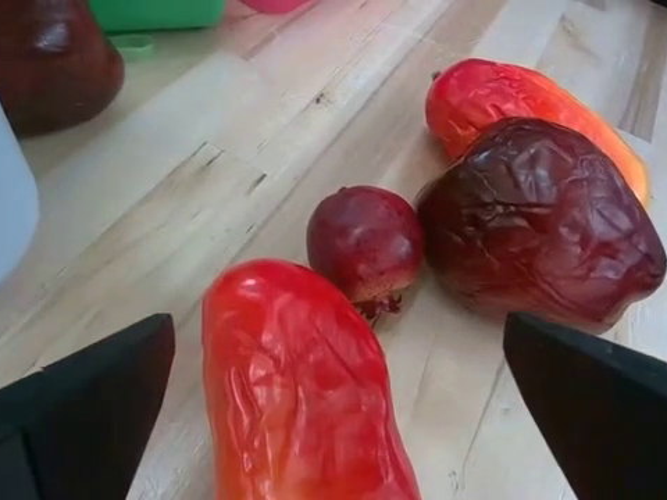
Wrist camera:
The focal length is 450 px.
Distance from the surface at (335, 196) to the shiny red pepper seen at (302, 389)? I need it in inches. Number only. 3.3
what depth is the shiny red pepper seen at (302, 389) at
I need it in inches. Number only. 4.7
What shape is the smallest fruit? Roughly round
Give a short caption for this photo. Fruit and vegetables on a wooden surface
How far is the small dark red fruit seen at (367, 246) from me, looking through this camera? I need it in inches. Number only. 6.7
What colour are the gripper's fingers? Black
how much further back is the surface at (651, 314) compared to the surface at (161, 446)
I need it in inches. Number only. 2.9
